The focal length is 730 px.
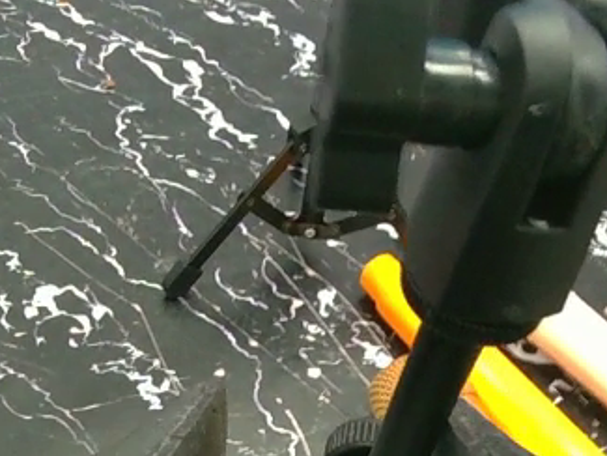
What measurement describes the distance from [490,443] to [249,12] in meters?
0.609

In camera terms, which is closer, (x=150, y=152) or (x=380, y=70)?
(x=380, y=70)

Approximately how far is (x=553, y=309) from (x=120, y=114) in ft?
1.541

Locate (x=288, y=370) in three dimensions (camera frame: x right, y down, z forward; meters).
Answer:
(-0.008, 0.074, 0.375)

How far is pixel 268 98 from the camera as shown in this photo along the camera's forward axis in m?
0.567

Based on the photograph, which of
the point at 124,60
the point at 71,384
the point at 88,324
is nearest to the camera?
the point at 71,384

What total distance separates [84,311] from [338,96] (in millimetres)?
340

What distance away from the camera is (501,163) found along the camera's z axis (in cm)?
7.8

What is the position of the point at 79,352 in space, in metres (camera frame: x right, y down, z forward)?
(-0.112, 0.063, 0.367)

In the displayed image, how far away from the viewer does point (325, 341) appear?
15.54 inches

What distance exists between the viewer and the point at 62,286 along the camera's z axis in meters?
0.397

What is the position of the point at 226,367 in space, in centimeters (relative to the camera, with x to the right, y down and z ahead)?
(-3.9, 7.1, 37.2)

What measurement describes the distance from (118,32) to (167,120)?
0.126 meters

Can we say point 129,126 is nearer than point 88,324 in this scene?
No

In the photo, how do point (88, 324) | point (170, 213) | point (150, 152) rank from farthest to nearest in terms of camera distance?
point (150, 152) → point (170, 213) → point (88, 324)

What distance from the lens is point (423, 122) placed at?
0.248ft

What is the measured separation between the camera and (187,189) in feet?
1.554

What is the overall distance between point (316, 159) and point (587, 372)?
33.8 cm

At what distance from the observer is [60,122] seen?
0.507m

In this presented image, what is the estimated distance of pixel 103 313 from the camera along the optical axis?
38.7 centimetres

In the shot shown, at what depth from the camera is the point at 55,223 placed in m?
0.433

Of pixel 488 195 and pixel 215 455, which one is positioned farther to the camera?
pixel 215 455

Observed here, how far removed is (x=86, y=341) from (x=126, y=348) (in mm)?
20
